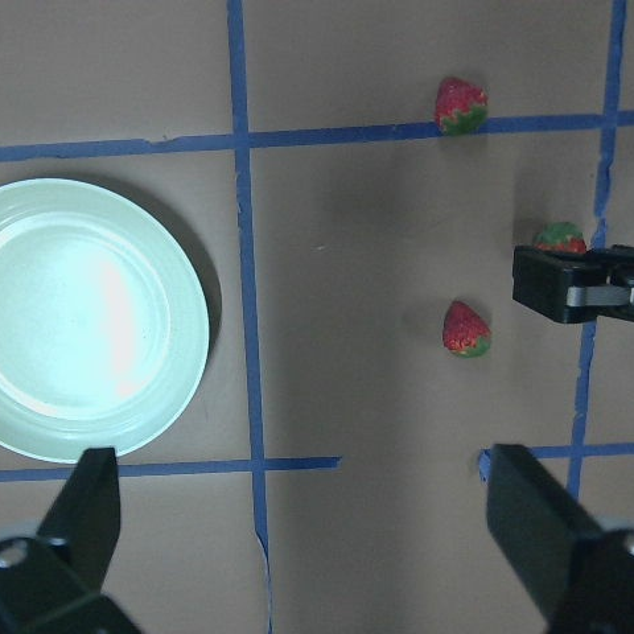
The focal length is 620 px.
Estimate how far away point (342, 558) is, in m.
0.490
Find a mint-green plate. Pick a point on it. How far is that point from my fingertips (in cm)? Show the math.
Where the fingertips would meet: pixel (302, 464), depth ≈ 15.9 cm
Mint-green plate: pixel (62, 318), depth ≈ 43.4 cm
Forward = object depth − fingertip depth = 43.4 − 15.9 = 27.5 cm
Right of the fingertips ≈ -14.8 cm
Down from the fingertips ≈ -3.6 cm
Distance = √(forward² + right² + down²) = √(27.5² + (-14.8)² + (-3.6)²) = 31.4 cm
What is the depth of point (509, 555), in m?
0.135
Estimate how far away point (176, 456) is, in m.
0.468
